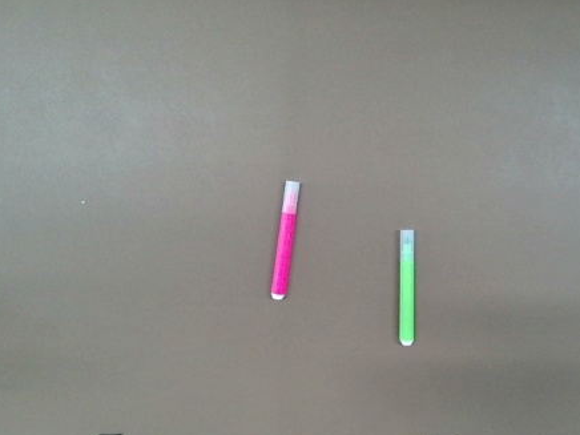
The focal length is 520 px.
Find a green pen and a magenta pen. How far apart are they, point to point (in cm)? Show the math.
Green pen: at (406, 252), depth: about 57.9 cm
Magenta pen: at (293, 188), depth: about 57.0 cm
Difference across the image: about 14.5 cm
Depth difference = 57.9 - 57.0 = 0.9 cm
Distance = sqrt(difference across the image^2 + depth difference^2) = sqrt(14.5^2 + 0.9^2) = 14.5 cm
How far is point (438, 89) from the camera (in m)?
0.56
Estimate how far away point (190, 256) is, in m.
0.58
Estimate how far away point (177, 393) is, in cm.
60.4
